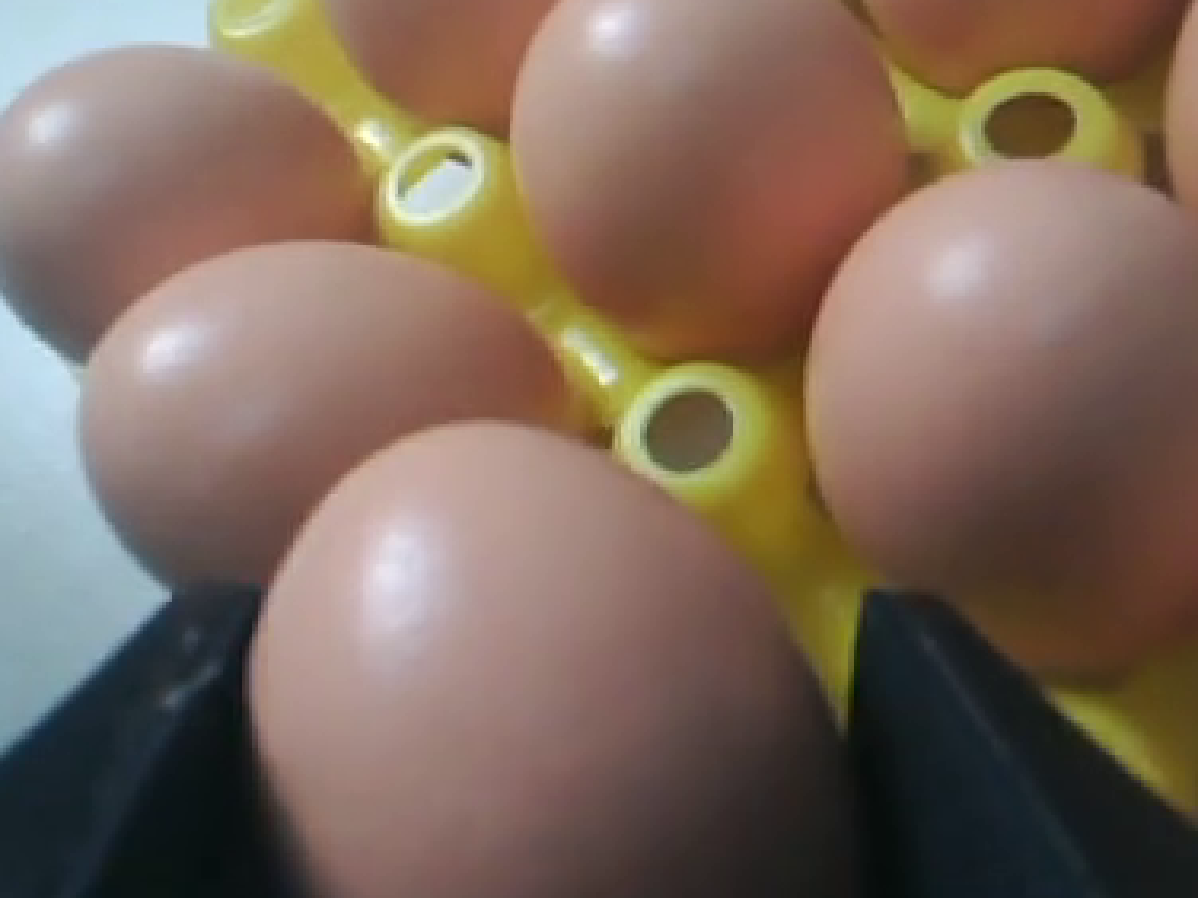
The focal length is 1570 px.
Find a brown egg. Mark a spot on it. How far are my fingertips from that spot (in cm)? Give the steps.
Where the fingertips would meet: pixel (568, 699), depth ≈ 12.0 cm
Brown egg: pixel (568, 855), depth ≈ 9.0 cm
Ahead = object depth − fingertip depth = 9.0 − 12.0 = -3.0 cm
Right of the fingertips ≈ 0.0 cm
Down from the fingertips ≈ 0.1 cm
Straight-line distance = √(ahead² + right² + down²) = √((-3.0)² + 0.0² + 0.1²) = 3.0 cm
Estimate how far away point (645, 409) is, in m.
0.162
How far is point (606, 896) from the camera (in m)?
0.089
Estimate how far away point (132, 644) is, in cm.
10.3
